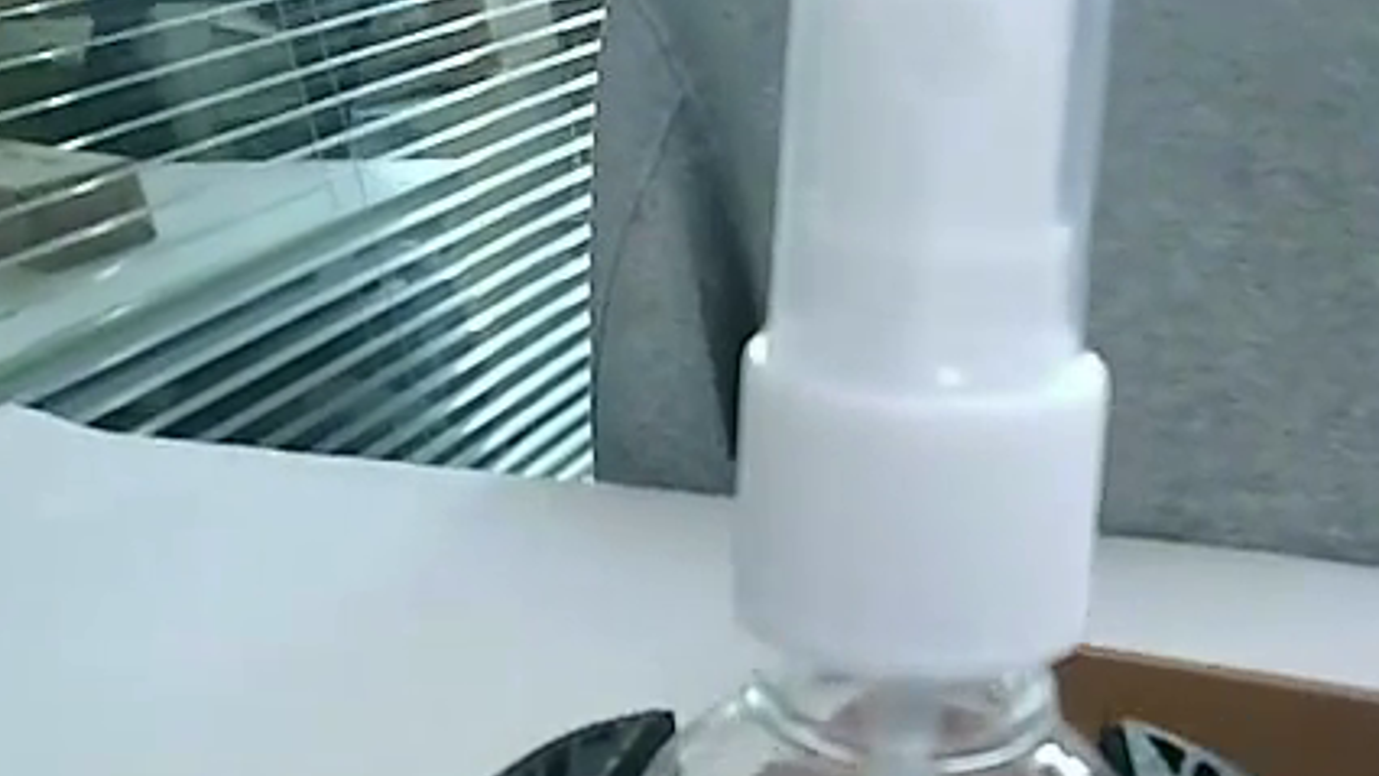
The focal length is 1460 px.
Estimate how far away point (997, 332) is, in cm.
8.8
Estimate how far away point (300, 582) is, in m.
0.518
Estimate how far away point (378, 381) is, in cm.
108.4
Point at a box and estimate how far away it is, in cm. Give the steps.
Position in the image: (11, 202)
Opposite edges: (30, 261), (37, 147)
Span in the image = sqrt((37 - 30)^2 + (261 - 147)^2) = 114 px
Actual span ≈ 6.8 cm
Depth = focal length * actual span / span in the image = 1460 * 6.8 / 114 = 87.1 cm
